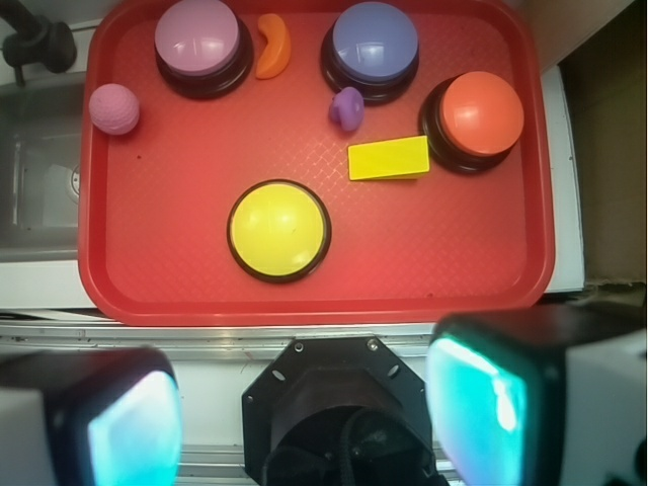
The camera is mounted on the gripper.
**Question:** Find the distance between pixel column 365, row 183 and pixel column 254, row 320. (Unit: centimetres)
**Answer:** I get 15.1 cm.

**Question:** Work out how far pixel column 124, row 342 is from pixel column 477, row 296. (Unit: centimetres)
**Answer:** 31.2 cm

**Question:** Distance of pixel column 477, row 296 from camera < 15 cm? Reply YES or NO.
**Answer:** NO.

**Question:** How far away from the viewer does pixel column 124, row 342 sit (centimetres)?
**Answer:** Maybe 28.4 cm.

